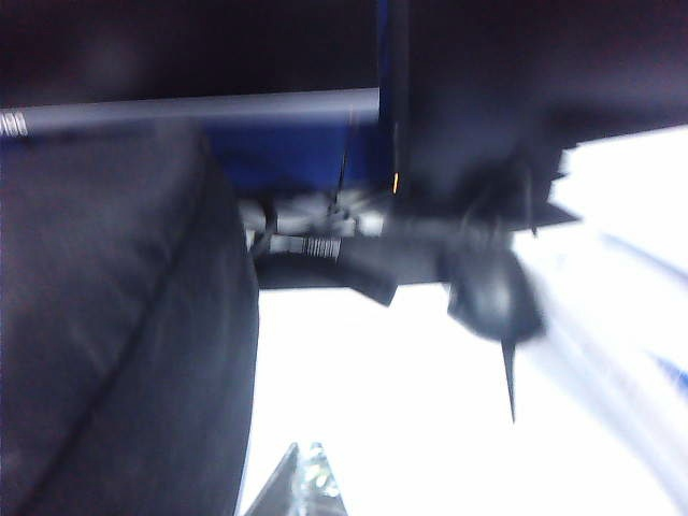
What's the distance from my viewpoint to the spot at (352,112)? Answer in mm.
431 mm
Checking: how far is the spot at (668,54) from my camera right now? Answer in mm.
389 mm
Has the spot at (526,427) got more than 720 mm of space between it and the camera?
no
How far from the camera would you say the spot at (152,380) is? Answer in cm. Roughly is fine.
16 cm
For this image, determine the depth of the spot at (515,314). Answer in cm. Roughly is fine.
34 cm
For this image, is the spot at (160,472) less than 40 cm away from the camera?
yes
